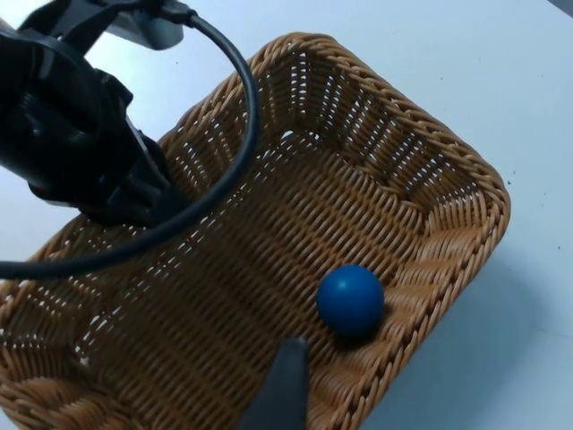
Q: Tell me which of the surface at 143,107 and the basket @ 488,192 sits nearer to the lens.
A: the basket @ 488,192
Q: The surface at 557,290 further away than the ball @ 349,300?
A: yes
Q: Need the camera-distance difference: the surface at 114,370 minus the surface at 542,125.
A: -8.2 centimeters
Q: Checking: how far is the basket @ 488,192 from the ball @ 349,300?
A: 10.9 centimeters
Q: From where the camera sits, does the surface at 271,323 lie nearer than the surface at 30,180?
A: no
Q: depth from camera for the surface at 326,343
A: 36.0 centimeters
